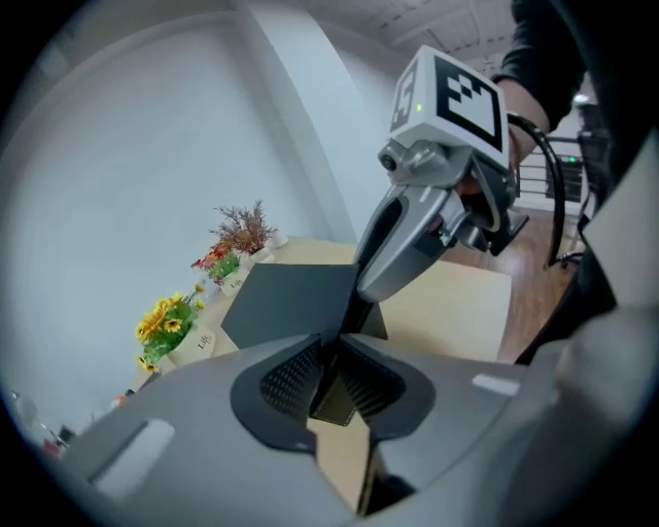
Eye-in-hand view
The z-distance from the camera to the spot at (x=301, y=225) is 101.6 centimeters.
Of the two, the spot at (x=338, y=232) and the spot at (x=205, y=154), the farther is the spot at (x=338, y=232).
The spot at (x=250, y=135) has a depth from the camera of 69.4 centimeters.
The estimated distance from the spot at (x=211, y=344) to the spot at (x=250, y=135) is 103.4 centimeters.
